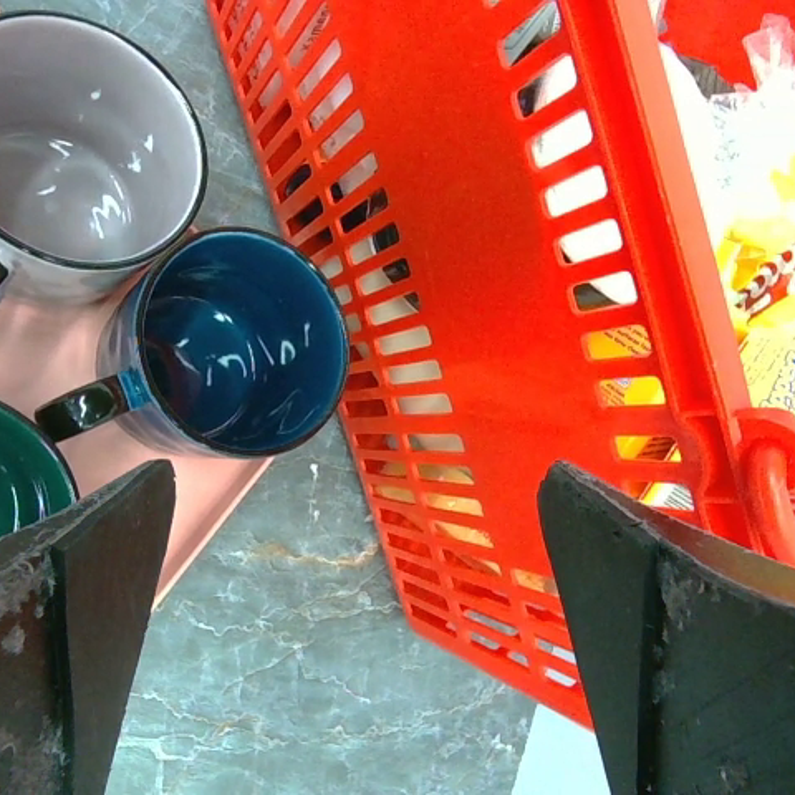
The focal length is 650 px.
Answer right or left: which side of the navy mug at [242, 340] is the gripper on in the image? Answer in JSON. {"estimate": "right"}
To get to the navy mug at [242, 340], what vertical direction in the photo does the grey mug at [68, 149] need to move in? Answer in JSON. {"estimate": "down"}
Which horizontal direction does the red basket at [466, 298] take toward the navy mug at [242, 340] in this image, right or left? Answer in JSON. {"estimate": "left"}
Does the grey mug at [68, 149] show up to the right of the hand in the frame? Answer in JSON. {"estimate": false}
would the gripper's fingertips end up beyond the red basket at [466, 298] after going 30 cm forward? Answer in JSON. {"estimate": true}
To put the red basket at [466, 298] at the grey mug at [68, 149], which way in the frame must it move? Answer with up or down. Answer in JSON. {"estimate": "up"}
